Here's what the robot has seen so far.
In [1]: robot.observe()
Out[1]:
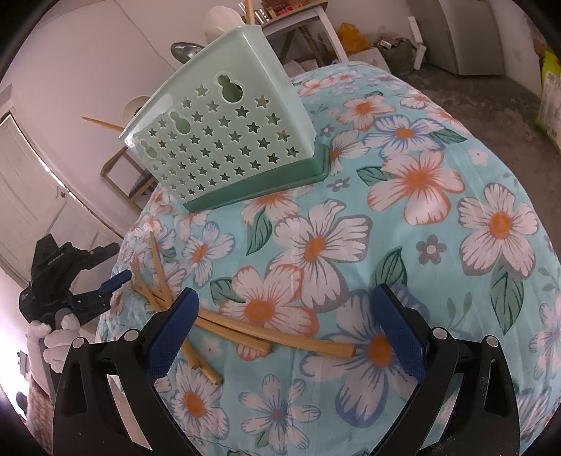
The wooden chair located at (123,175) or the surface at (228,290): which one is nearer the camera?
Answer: The closer one is the surface at (228,290).
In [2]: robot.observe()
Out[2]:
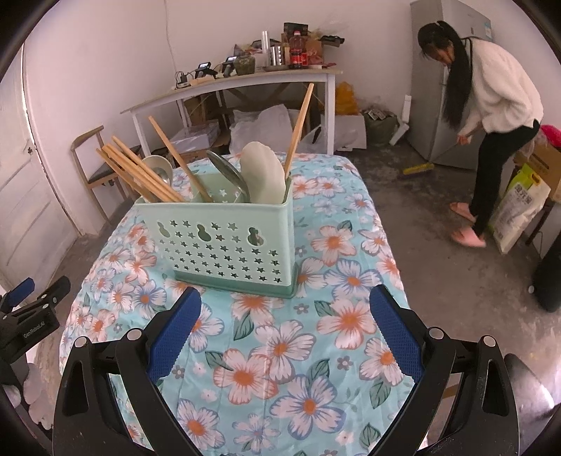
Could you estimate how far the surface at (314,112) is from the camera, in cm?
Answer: Maybe 153.6 cm.
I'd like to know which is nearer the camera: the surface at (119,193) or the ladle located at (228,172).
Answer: The ladle located at (228,172) is the nearer one.
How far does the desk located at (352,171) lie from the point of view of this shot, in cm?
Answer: Estimated at 47.8 cm.
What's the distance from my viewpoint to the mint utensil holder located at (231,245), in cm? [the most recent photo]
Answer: Close to 22.0 cm.
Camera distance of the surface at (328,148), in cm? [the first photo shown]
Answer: I'd estimate 19.6 cm.
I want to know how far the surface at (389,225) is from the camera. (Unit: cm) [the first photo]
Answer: About 11.8 cm.
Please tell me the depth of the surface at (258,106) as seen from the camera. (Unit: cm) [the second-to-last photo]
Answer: 13.7 cm or so.
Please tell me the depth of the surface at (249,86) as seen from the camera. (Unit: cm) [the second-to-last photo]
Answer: The surface at (249,86) sits about 12.4 cm away.
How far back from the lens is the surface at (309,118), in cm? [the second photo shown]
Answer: About 144.3 cm.
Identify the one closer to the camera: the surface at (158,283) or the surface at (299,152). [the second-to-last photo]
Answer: The surface at (299,152) sits closer.
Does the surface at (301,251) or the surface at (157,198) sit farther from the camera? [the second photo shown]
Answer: The surface at (301,251) is the more distant one.
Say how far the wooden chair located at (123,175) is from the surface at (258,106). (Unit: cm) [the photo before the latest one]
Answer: Looks like 167.3 cm.
